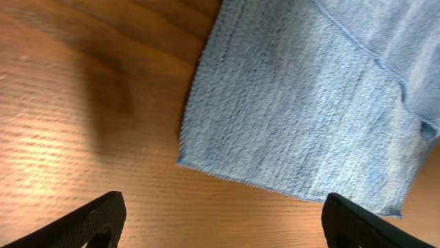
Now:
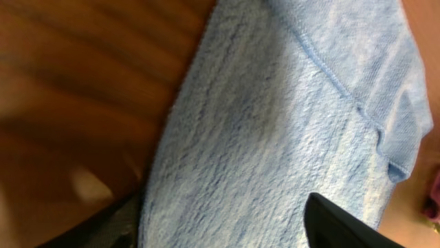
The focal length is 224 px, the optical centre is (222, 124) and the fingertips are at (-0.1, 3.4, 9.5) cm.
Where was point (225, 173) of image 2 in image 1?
[244, 105]
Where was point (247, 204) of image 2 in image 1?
[265, 136]
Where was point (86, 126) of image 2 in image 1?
[148, 62]
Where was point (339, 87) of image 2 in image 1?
[352, 39]
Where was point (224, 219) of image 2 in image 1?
[245, 143]
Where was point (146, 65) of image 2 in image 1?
[184, 21]
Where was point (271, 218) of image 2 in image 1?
[288, 152]
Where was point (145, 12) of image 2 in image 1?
out of view
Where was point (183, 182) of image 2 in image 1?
[212, 108]
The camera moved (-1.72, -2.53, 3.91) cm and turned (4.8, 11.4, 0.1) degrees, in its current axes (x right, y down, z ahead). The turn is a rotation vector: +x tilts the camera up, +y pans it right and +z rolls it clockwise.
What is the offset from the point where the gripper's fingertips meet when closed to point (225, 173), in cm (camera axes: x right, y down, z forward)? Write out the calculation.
In image 1: (244, 105)
Lens distortion: small
With the camera's turn undone = (244, 105) rotated by (-4.8, -11.4, -0.1) degrees = (199, 124)
Parallax in y = 124 − 173 = -49 px
Pixels from centre = 124 − 124 = 0 px
Depth = (focal length × move down − pixels from centre × move ahead) / parallax = (224 × (-2.53) − 0 × 3.91) / (-49) = (-566.72 − 0) / (-49) = -566.72 / (-49) = 11.6 cm
Right of the camera = (x − centre x) × depth / focal length = (225 − 222) × 11.6 / 224 = 0.2 cm
Down from the camera = (y − centre y) × depth / focal length = (173 − 124) × 11.6 / 224 = 2.5 cm
Offset = (right, down, depth) − fingertips = (0.2, 2.5, 11.6) − (-0.1, 3.4, 9.5) = (0.3, -0.9, 2.1) cm
Is that point where the fingertips would close? no
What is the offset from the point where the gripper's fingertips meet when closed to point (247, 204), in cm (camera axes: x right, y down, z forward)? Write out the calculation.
In image 1: (265, 136)
Lens distortion: small
With the camera's turn undone = (265, 136) rotated by (-4.8, -11.4, -0.1) degrees = (220, 155)
Parallax in y = 155 − 204 = -49 px
Pixels from centre = 155 − 124 = 31 px
Depth = (focal length × move down − pixels from centre × move ahead) / parallax = (224 × (-2.53) − 31 × 3.91) / (-49) = (-566.72 − 121.21) / (-49) = -687.93 / (-49) = 14.0 cm
Right of the camera = (x − centre x) × depth / focal length = (247 − 222) × 14.0 / 224 = 1.6 cm
Down from the camera = (y − centre y) × depth / focal length = (204 − 124) × 14.0 / 224 = 5.0 cm
Offset = (right, down, depth) − fingertips = (1.6, 5.0, 14.0) − (-0.1, 3.4, 9.5) = (1.7, 1.6, 4.5) cm
Is that point where the fingertips would close? no
